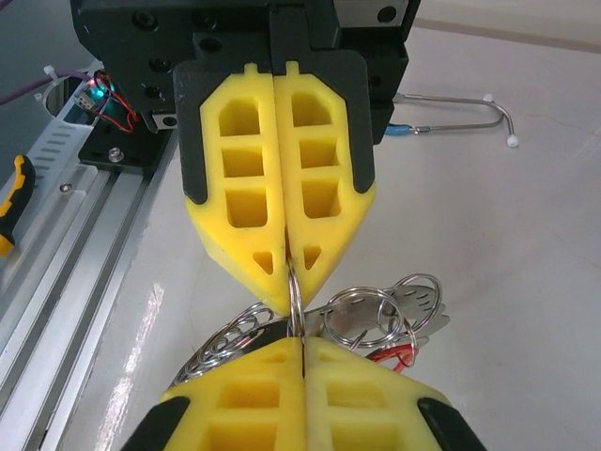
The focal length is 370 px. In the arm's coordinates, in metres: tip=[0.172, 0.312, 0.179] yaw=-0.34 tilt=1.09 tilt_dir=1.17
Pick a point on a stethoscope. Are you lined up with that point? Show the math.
Stethoscope: pixel (395, 129)
Spot straight below the gripper: (269, 432)
Gap right in the picture ≈ 0.119 m
Gap up in the picture ≈ 0.291 m
Picture right, in the arm's axes = (cos(yaw), sin(yaw)) = (cos(-0.34), sin(-0.34)) = (0.943, -0.333)
Picture up, in the arm's axes = (-sin(yaw), cos(yaw)) = (0.333, 0.943)
Move = gap right × picture right + gap up × picture up = 0.119 × (0.943, -0.333) + 0.291 × (0.333, 0.943) = (0.209, 0.235) m
Target = tip + move = (0.172, 0.312) + (0.209, 0.235) = (0.381, 0.547) m
Distance to move = √(0.209² + 0.235²) = 0.314 m
Lined up (within 0.02 m)? 0.314 ≥ 0.02, so no
